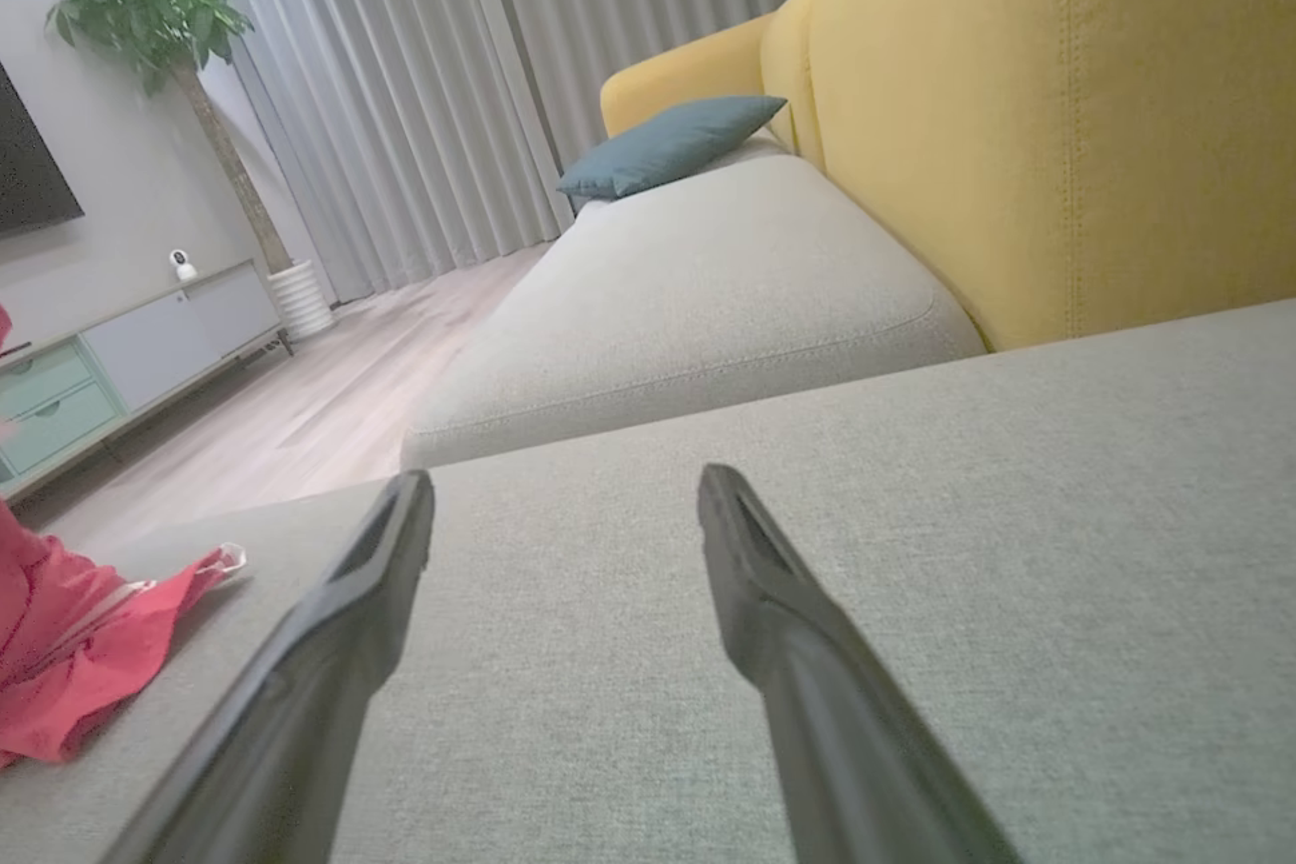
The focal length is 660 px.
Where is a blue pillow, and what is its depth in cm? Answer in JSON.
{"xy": [647, 158], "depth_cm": 156.1}
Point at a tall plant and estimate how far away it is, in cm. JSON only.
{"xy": [155, 18], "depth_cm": 286.6}
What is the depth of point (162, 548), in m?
0.526
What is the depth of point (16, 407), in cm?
201.3
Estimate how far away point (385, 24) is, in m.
3.471
